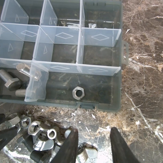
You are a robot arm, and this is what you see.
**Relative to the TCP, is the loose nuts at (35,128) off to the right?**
No

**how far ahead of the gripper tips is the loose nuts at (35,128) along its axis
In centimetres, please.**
6.3

